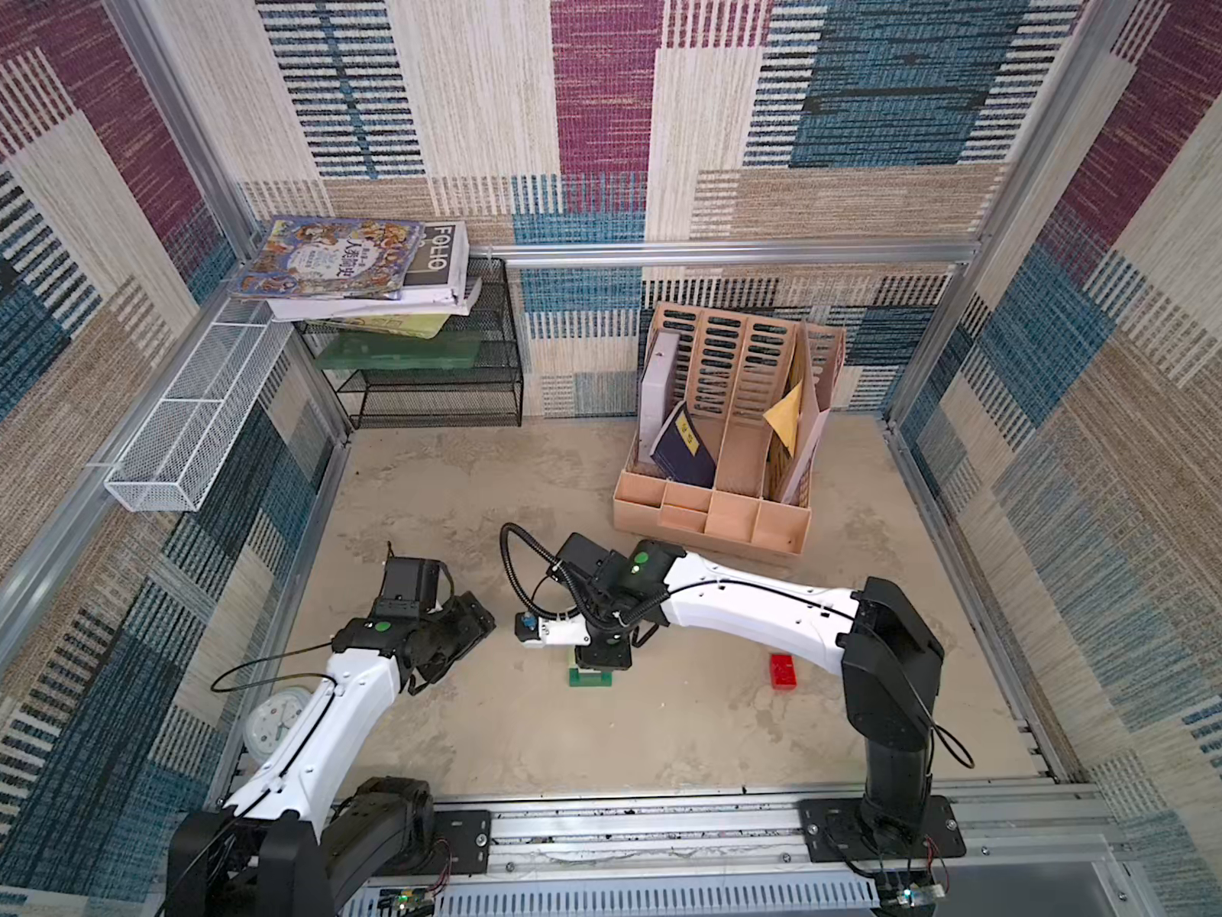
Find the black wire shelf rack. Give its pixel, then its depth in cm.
(467, 367), 95.2 cm
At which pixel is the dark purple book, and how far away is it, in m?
(680, 450), 1.043 m
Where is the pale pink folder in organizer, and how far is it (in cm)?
(796, 490), 95.2 cm
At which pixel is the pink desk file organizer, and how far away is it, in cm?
(734, 410), 118.0 cm
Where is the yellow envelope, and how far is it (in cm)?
(783, 418), 88.0 cm
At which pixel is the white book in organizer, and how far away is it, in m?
(657, 380), 0.992 m
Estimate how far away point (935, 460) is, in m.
1.141
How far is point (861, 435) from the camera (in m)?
1.218
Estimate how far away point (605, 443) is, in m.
1.193
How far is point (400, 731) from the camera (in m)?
0.844
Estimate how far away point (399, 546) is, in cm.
104.4
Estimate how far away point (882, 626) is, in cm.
52.5
